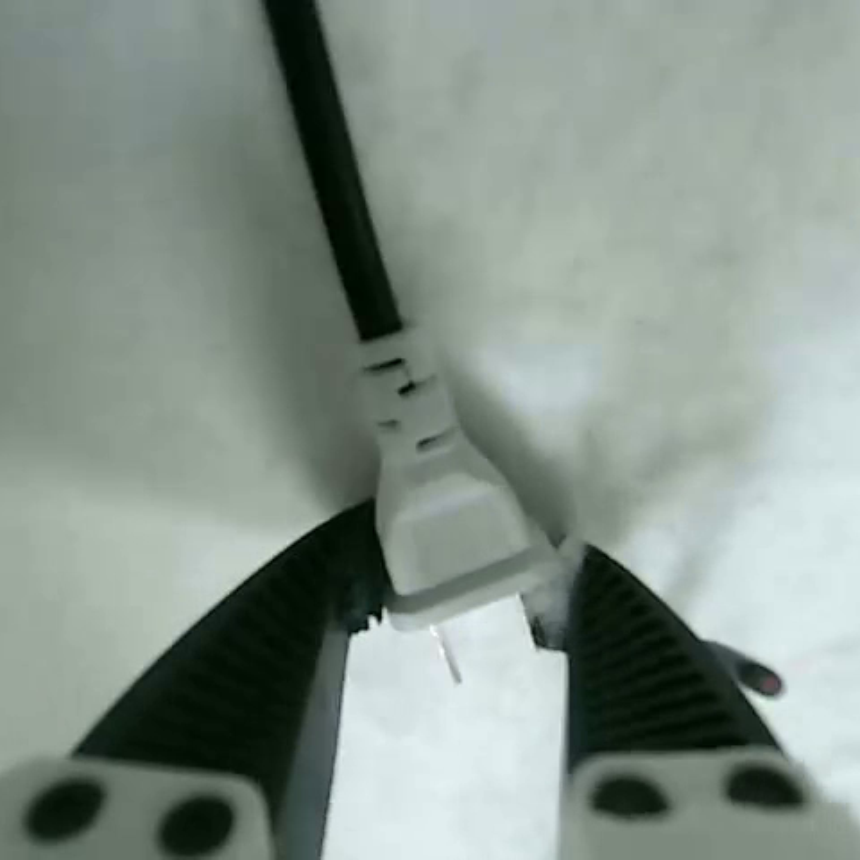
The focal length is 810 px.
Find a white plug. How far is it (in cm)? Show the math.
Location: (461, 541)
Edge pixels: (386, 338), (481, 605)
Size in pixels = sqrt((481 - 386)**2 + (605 - 338)**2) = 283 px
Actual size ~ 4.0 cm
Depth = focal length * actual size / size in pixels = 810 * 4.0 / 283 = 11.4 cm
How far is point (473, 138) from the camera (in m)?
0.097
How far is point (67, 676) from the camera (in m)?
0.145
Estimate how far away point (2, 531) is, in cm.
12.6
